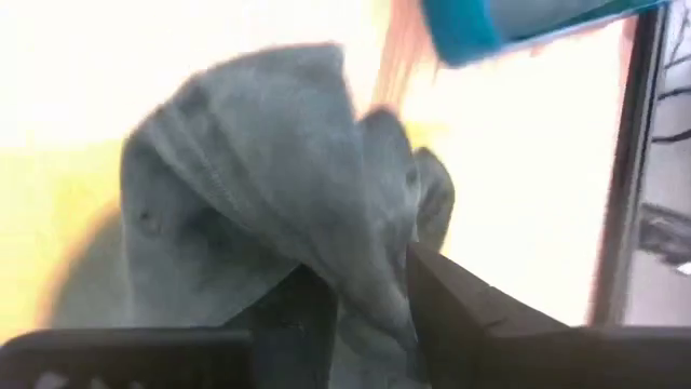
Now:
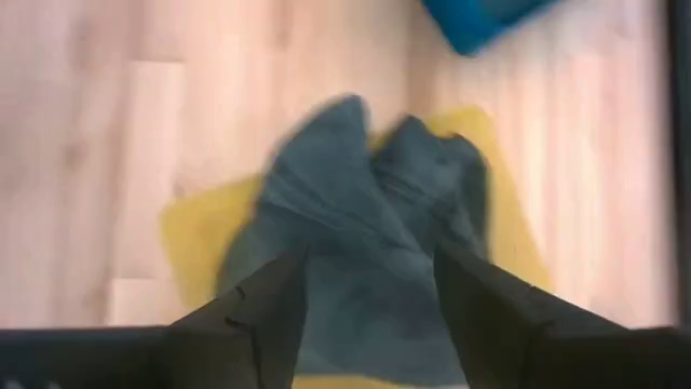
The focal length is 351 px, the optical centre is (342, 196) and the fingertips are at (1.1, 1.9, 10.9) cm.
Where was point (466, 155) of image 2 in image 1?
[436, 177]
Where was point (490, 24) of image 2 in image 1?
[497, 38]
